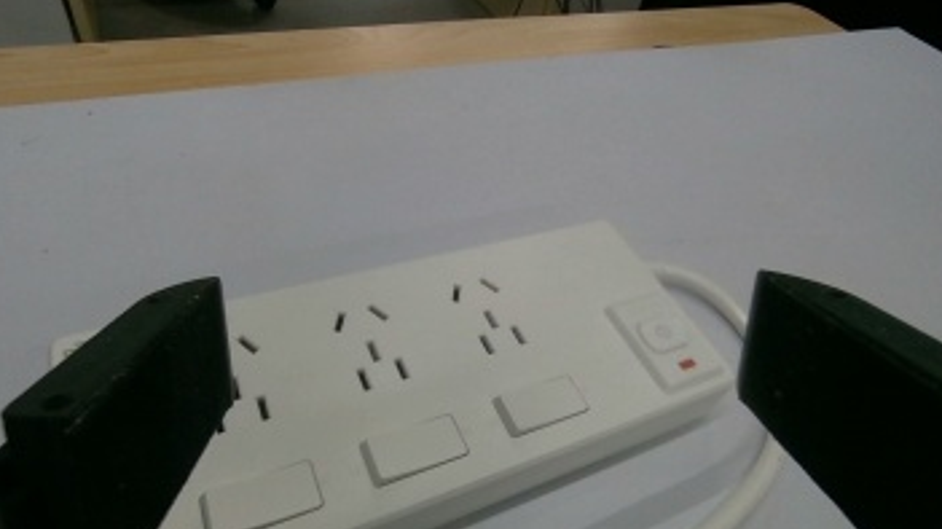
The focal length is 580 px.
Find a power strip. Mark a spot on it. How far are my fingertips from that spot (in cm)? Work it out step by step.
Where the fingertips would meet: at (474, 304), depth ≈ 11.4 cm
Power strip: at (454, 374), depth ≈ 18.8 cm
Forward = object depth - fingertip depth = 18.8 - 11.4 = 7.4 cm
Right of the fingertips ≈ 0.0 cm
Down from the fingertips ≈ 2.7 cm
Distance = √(forward² + right² + down²) = √(7.4² + 0.0² + 2.7²) = 7.9 cm
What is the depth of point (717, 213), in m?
0.308
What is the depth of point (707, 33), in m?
0.502
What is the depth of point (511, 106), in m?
0.345
